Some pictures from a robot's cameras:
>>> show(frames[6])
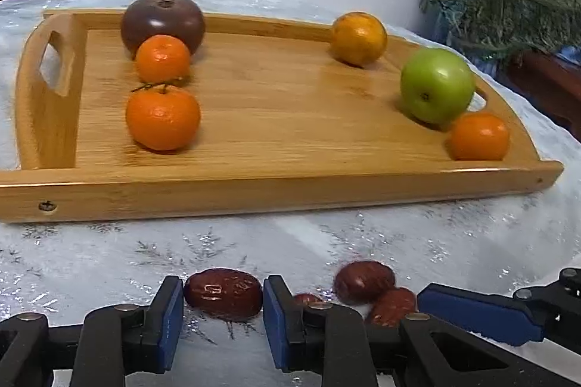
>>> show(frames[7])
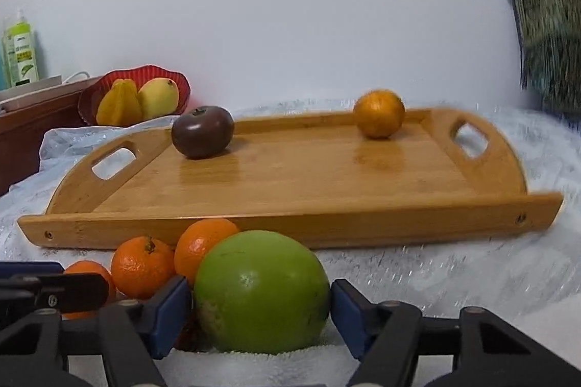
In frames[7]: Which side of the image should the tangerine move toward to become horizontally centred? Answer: Right.
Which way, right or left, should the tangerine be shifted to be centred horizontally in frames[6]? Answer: Right.
